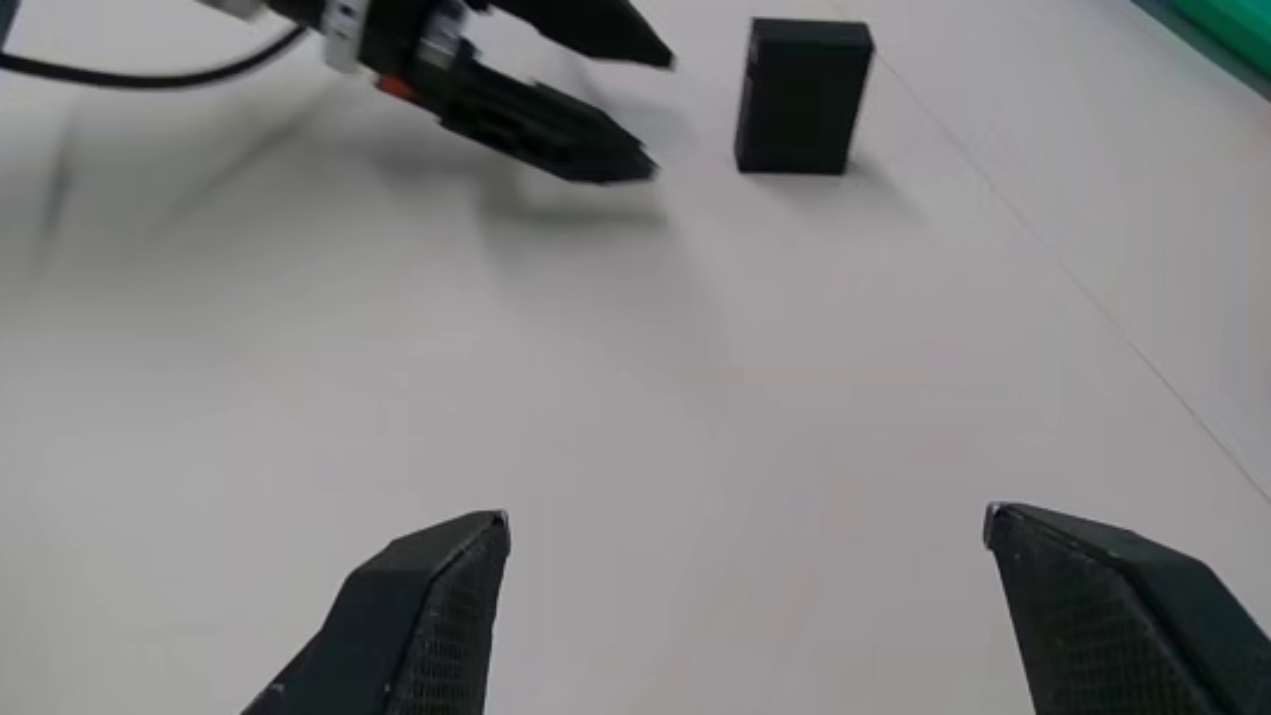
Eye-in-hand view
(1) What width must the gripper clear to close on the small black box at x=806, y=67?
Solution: 0.043 m
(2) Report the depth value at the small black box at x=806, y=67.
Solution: 0.332 m
